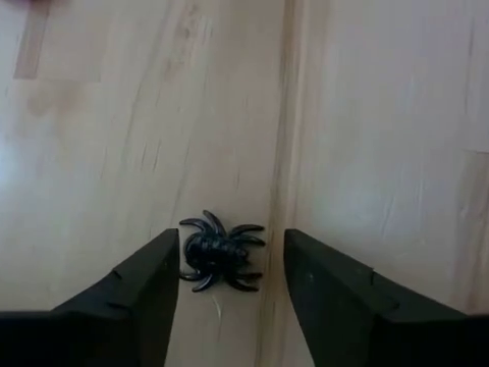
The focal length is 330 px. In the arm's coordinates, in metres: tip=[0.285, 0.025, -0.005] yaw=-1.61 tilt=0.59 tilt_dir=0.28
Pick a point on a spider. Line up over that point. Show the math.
Spider: pixel (216, 254)
Spot straight below the gripper: (233, 244)
Gap right in the picture ≈ -0.006 m
Gap up in the picture ≈ -0.003 m
Picture right, in the arm's axes = (cos(yaw), sin(yaw)) = (cos(-1.61), sin(-1.61)) = (-0.039, -0.999)
Picture up, in the arm's axes = (-sin(yaw), cos(yaw)) = (0.999, -0.039)
Move = gap right × picture right + gap up × picture up = -0.006 × (-0.039, -0.999) + (-0.003) × (0.999, -0.039) = (-0.003, 0.006) m
Goal = tip + move = (0.285, 0.025) + (-0.003, 0.006) = (0.282, 0.031) m
Distance to move = √((-0.003)² + 0.006²) = 0.007 m
Already lined up (within 0.02 m)? 0.007 < 0.02, so yes
